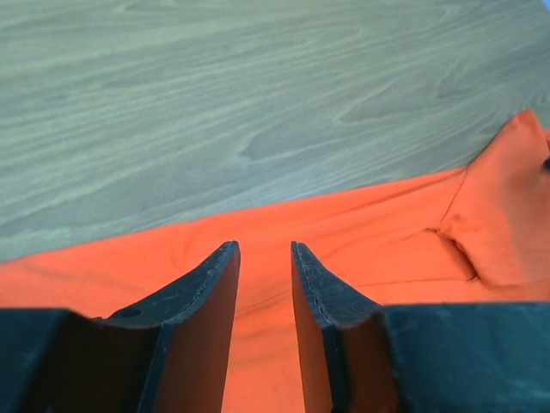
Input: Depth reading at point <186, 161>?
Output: 27.2 centimeters.
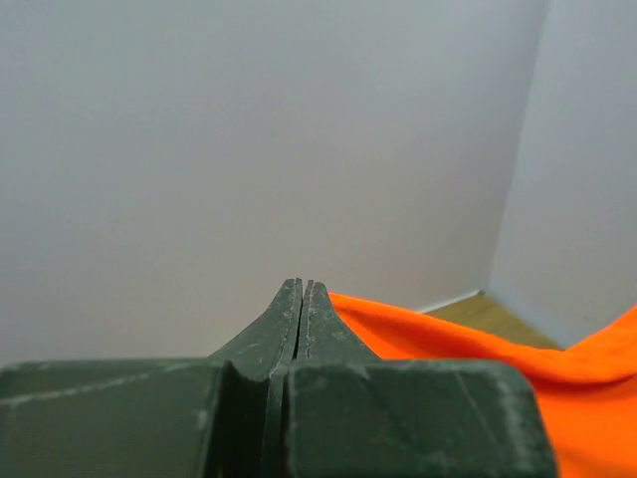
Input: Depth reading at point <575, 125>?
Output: 74.9 centimeters.
